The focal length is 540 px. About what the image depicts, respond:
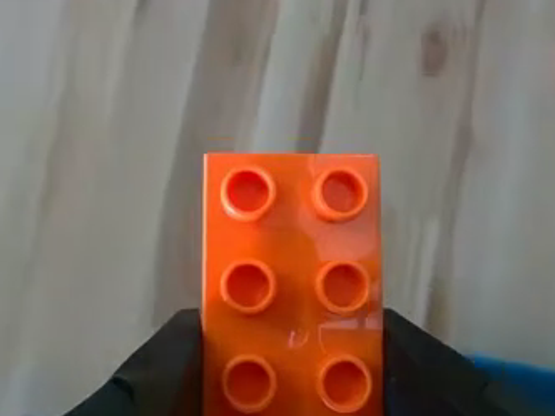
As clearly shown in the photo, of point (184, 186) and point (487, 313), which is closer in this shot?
point (184, 186)

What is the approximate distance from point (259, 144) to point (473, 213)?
148 mm

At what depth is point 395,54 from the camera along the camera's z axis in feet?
1.21

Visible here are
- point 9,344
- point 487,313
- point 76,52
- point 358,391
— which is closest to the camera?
point 358,391

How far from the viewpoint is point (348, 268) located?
94 mm

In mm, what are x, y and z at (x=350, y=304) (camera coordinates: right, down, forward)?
(12, 17, 94)

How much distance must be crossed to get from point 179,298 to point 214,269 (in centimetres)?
23.2

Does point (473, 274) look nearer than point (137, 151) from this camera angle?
No

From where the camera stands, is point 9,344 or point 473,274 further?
point 473,274

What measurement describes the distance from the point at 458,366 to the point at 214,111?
0.912 feet

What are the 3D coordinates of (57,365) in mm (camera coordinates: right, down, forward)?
(-126, 90, 297)

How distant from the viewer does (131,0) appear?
0.34 metres

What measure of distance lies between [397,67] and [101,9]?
191 millimetres

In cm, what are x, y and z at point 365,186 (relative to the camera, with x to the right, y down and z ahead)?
(1.5, -0.4, 9.6)

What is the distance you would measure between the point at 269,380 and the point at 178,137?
259mm

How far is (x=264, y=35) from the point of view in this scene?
352mm

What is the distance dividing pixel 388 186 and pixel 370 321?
0.882 feet

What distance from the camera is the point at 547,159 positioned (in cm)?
38.2

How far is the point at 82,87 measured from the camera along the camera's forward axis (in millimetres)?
322

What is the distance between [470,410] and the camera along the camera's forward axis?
0.07 m

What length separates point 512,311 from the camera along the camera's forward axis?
14.19 inches

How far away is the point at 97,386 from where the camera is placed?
0.982 feet

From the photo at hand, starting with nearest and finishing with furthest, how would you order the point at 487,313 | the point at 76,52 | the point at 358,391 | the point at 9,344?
the point at 358,391, the point at 9,344, the point at 76,52, the point at 487,313
